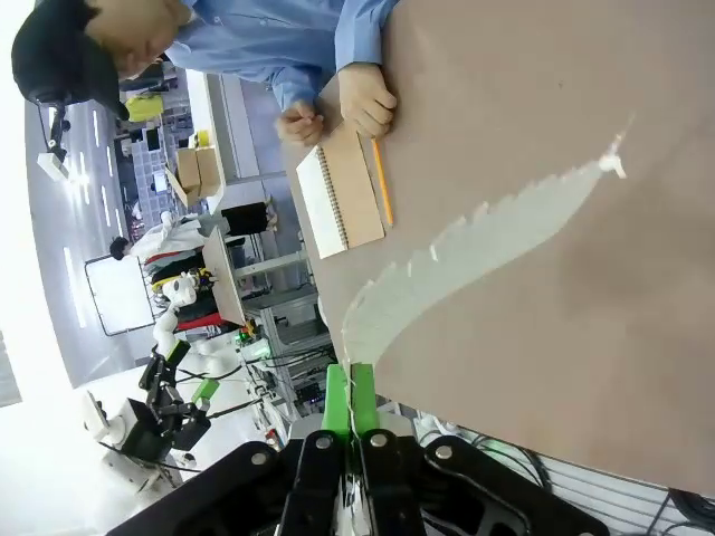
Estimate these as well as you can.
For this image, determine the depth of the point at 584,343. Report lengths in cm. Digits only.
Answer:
35.3
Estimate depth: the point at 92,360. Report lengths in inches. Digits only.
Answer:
161.3
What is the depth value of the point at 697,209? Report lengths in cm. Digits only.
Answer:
22.3
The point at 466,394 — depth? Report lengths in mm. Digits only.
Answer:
551
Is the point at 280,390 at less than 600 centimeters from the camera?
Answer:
Yes
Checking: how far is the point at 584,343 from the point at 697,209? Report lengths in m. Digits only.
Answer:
0.176
